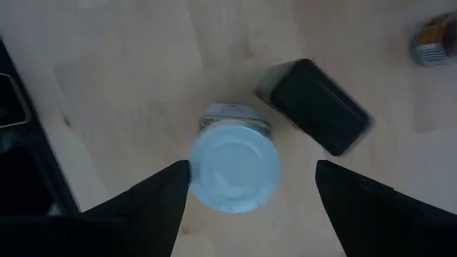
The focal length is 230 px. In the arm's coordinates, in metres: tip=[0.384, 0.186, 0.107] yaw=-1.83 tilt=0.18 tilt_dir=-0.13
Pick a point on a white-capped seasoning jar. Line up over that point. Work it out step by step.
White-capped seasoning jar: at (234, 165)
Spot straight below the gripper: (254, 169)
Offset right in the image ≈ -0.009 m
Offset up in the image ≈ 0.004 m
Image right, in the arm's axes = (cos(yaw), sin(yaw)) = (cos(-1.83), sin(-1.83)) = (-0.256, -0.967)
Image up, in the arm's axes = (-sin(yaw), cos(yaw)) = (0.967, -0.256)
Move = offset right · image right + offset up · image up = -0.009 · (-0.256, -0.967) + 0.004 · (0.967, -0.256) = (0.006, 0.008) m
New position = tip + move = (0.384, 0.186) + (0.006, 0.008) = (0.390, 0.194) m
Length of the move = √(0.006² + 0.008²) = 0.010 m
Already lined up (within 0.02 m)? 0.010 < 0.02, so yes
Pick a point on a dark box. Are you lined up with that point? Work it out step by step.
Dark box: at (313, 106)
Spot straight below the gripper: (254, 169)
Offset right in the image ≈ 0.034 m
Offset up in the image ≈ 0.029 m
Image right, in the arm's axes = (cos(yaw), sin(yaw)) = (cos(-1.83), sin(-1.83)) = (-0.256, -0.967)
Image up, in the arm's axes = (-sin(yaw), cos(yaw)) = (0.967, -0.256)
Move = offset right · image right + offset up · image up = 0.034 · (-0.256, -0.967) + 0.029 · (0.967, -0.256) = (0.019, -0.040) m
New position = tip + move = (0.384, 0.186) + (0.019, -0.040) = (0.403, 0.146) m
Length of the move = √(0.019² + (-0.040)²) = 0.044 m
Lined up (within 0.02 m)? 0.044 ≥ 0.02, so no
